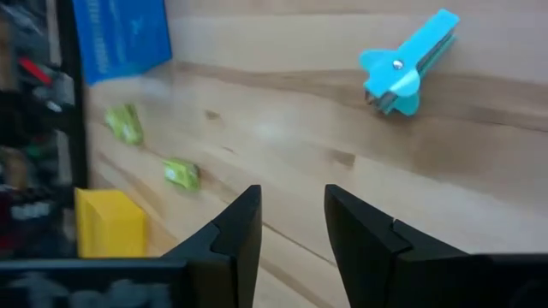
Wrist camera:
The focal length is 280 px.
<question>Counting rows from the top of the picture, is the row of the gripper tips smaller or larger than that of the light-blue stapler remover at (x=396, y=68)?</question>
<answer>larger</answer>
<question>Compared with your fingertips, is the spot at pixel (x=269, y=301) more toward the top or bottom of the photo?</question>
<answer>bottom</answer>
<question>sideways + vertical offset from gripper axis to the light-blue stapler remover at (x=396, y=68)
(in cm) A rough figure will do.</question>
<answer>right 5 and up 5</answer>
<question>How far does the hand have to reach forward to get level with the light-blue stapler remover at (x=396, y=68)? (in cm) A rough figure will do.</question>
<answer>4</answer>
